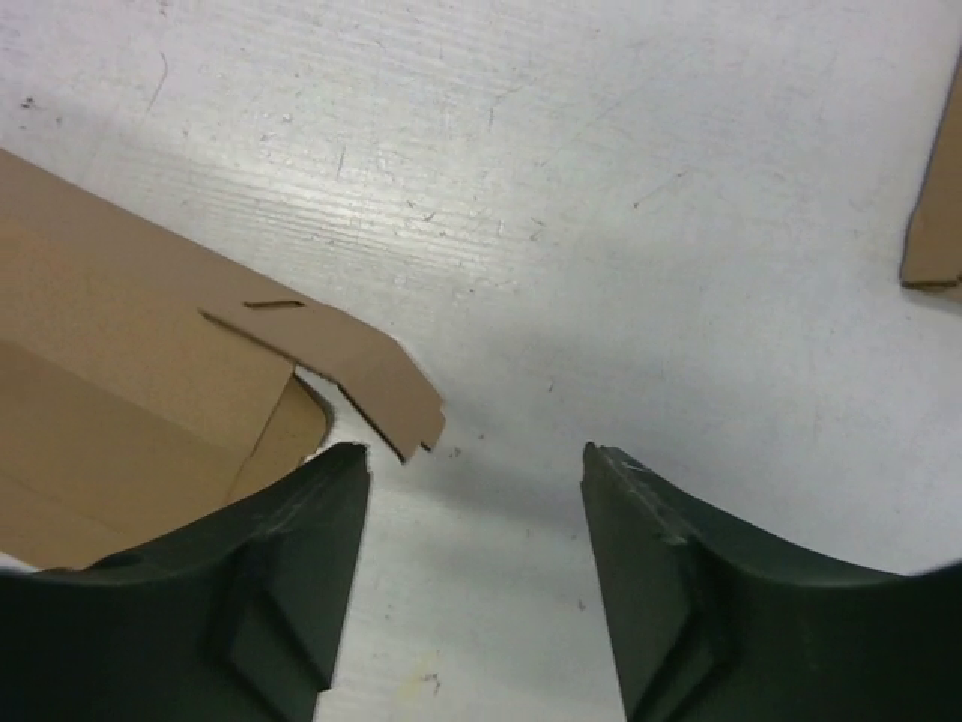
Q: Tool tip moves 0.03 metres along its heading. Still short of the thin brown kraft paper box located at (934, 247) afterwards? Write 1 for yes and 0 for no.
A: 1
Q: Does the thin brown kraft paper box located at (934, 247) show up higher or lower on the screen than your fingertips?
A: higher
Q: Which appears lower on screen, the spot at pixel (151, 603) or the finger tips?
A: the spot at pixel (151, 603)
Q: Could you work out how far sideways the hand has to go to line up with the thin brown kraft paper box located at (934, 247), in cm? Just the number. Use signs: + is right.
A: 14.9
